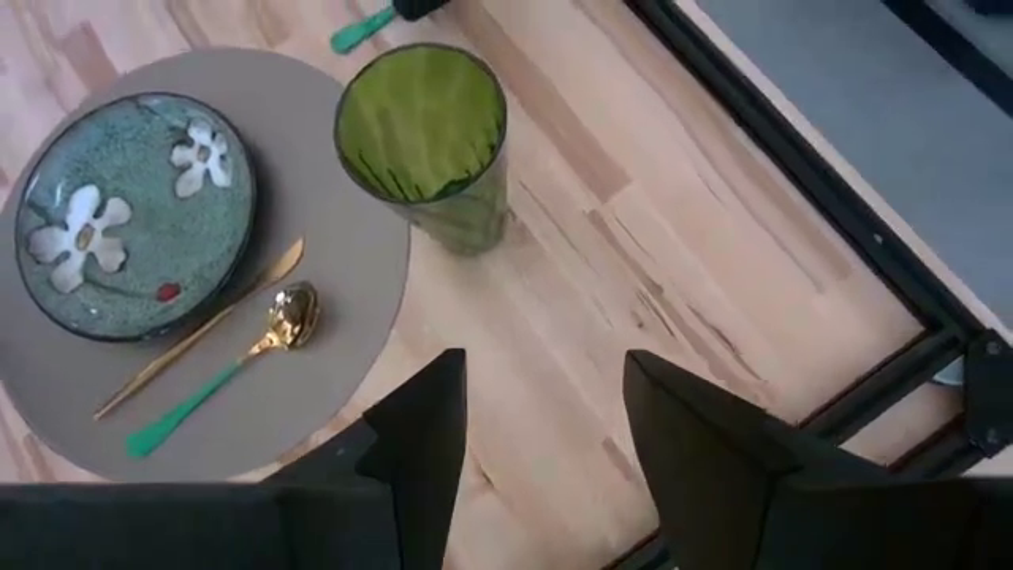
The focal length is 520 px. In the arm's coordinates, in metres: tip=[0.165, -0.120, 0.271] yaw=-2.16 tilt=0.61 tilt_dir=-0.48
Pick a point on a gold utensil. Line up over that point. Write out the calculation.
Gold utensil: pixel (282, 266)
Going straight down, the gripper lands at: (549, 403)
Gap right in the image ≈ -0.217 m
Gap up in the image ≈ 0.109 m
Image right, in the arm's axes = (cos(yaw), sin(yaw)) = (cos(-2.16), sin(-2.16)) = (-0.556, -0.831)
Image up, in the arm's axes = (-sin(yaw), cos(yaw)) = (0.831, -0.556)
Move = gap right * image right + gap up * image up = -0.217 * (-0.556, -0.831) + 0.109 * (0.831, -0.556) = (0.211, 0.120) m
Target = tip + move = (0.165, -0.120) + (0.211, 0.120) = (0.376, 0.000) m
Length of the move = sqrt(0.211^2 + 0.120^2) = 0.243 m
Lined up to begin with (within 0.02 m)? 0.243 >= 0.02, so no
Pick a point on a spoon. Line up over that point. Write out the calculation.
Spoon: pixel (293, 314)
Going straight down, the gripper lands at: (549, 403)
Gap right in the image ≈ -0.192 m
Gap up in the image ≈ 0.064 m
Image right, in the arm's axes = (cos(yaw), sin(yaw)) = (cos(-2.16), sin(-2.16)) = (-0.556, -0.831)
Image up, in the arm's axes = (-sin(yaw), cos(yaw)) = (0.831, -0.556)
Move = gap right * image right + gap up * image up = -0.192 * (-0.556, -0.831) + 0.064 * (0.831, -0.556) = (0.160, 0.124) m
Target = tip + move = (0.165, -0.120) + (0.160, 0.124) = (0.325, 0.004) m
Length of the move = sqrt(0.160^2 + 0.124^2) = 0.202 m
Lined up to begin with (within 0.02 m)? 0.202 >= 0.02, so no
